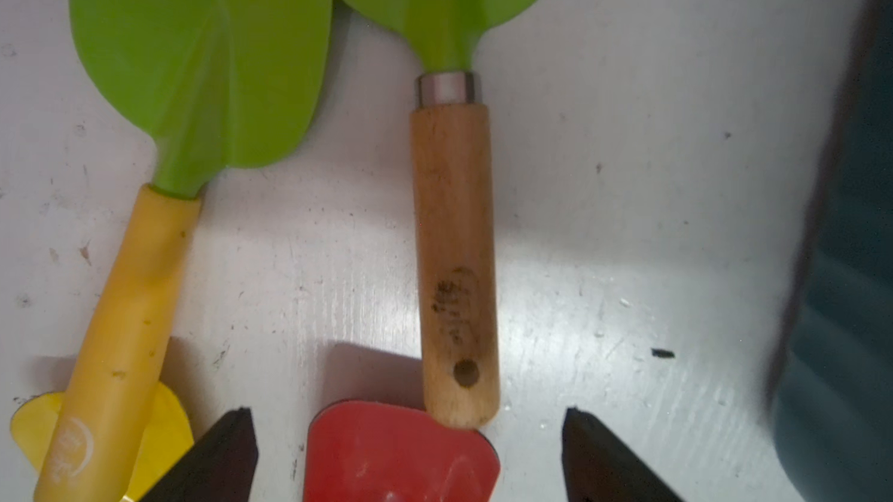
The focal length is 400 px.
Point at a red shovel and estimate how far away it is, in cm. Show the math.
Position in the image: (388, 489)
Endpoints: (304, 481), (489, 501)
Size in the image = sqrt((489 - 304)^2 + (501 - 481)^2) = 186 px
True size ≈ 6.7 cm
Distance = focal length * true size / size in the image = 400 * 6.7 / 186 = 14.4 cm
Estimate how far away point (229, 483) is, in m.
0.084
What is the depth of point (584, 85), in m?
0.114
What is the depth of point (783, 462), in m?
0.127
